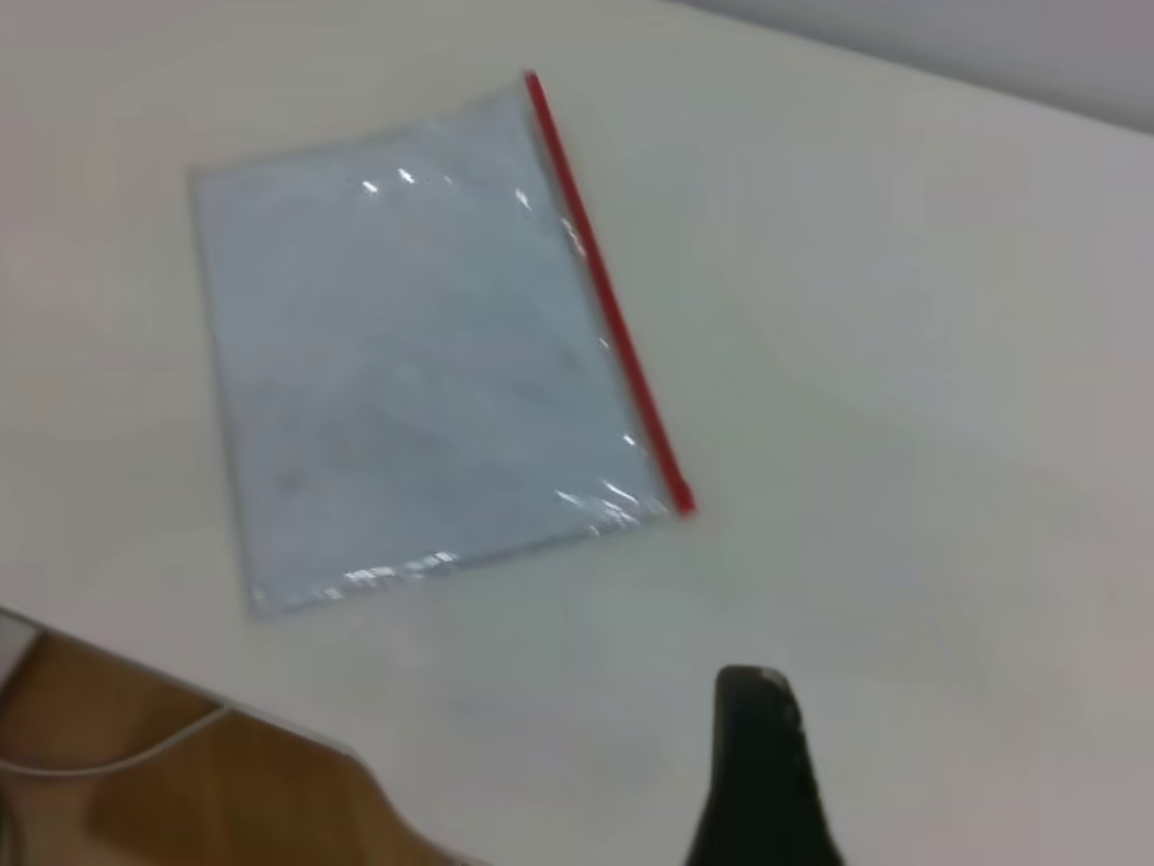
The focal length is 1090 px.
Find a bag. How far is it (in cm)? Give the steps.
Position in the image: (417, 345)
Edge pixels: (218, 394), (612, 291)
Apparent span = √((612 − 218)² + (394 − 291)²) = 407 px
Actual span ≈ 24.0 cm
Depth = focal length × actual span / apparent span = 1090 × 24.0 / 407 = 64.3 cm
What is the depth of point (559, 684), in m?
0.544
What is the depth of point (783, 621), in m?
0.565
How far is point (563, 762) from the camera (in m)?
0.524
